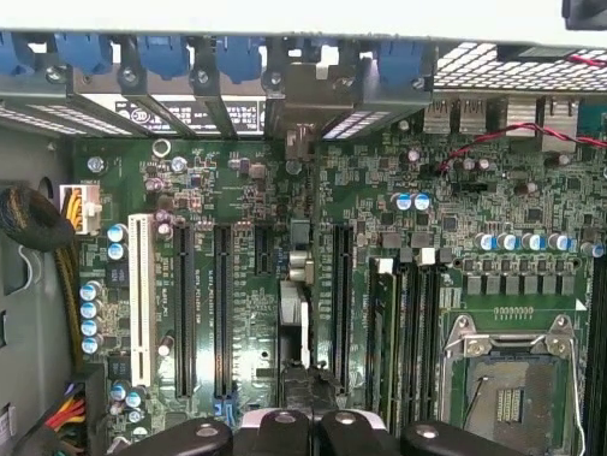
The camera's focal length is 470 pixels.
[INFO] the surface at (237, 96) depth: 138 mm
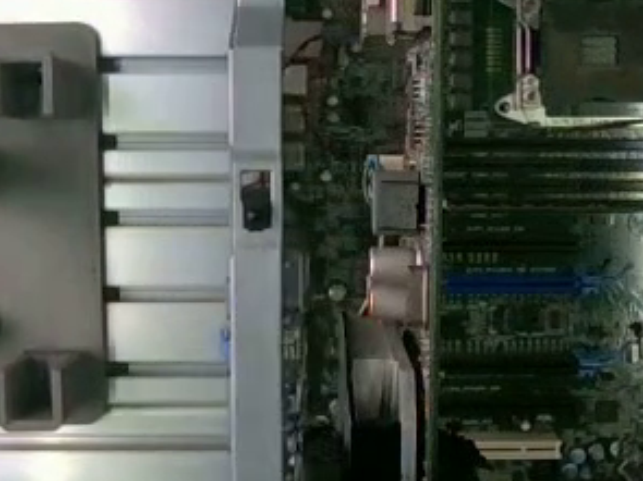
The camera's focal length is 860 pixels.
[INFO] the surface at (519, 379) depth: 434 mm
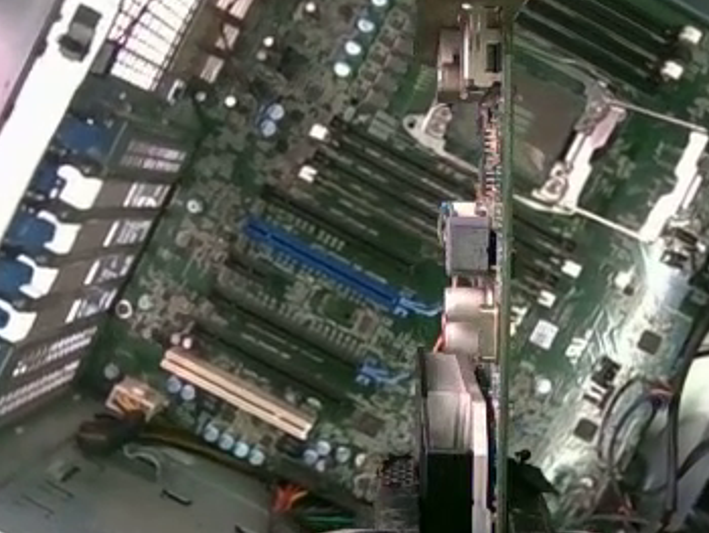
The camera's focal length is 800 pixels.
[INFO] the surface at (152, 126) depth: 362 mm
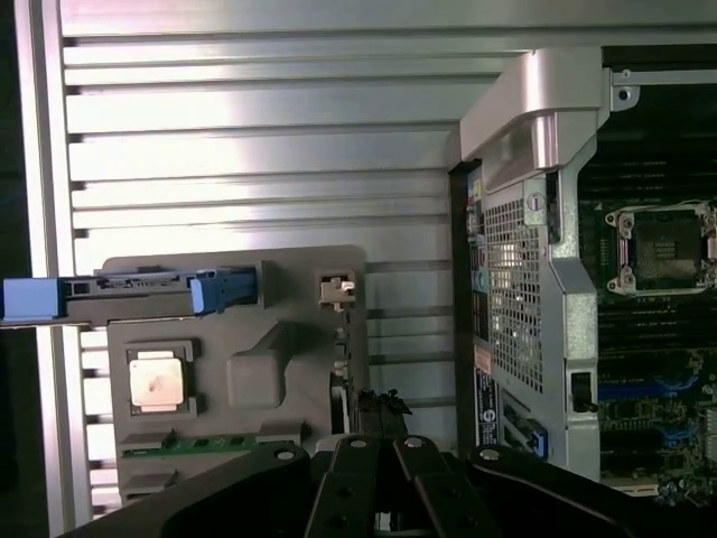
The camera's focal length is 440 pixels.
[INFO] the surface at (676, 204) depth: 364 mm
